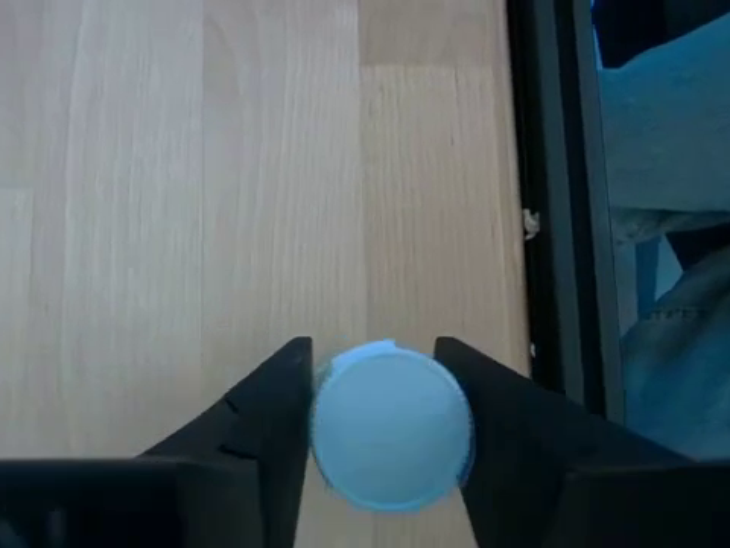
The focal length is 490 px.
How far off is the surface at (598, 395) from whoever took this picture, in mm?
That's 148 mm.

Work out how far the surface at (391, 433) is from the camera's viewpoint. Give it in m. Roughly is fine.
Around 0.08 m.

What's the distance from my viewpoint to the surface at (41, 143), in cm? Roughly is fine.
Somewhere near 13 cm.

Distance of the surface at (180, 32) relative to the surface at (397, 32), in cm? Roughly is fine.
Approximately 7 cm.

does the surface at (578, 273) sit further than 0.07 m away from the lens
yes

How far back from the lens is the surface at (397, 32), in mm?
The surface at (397, 32) sits about 157 mm away.

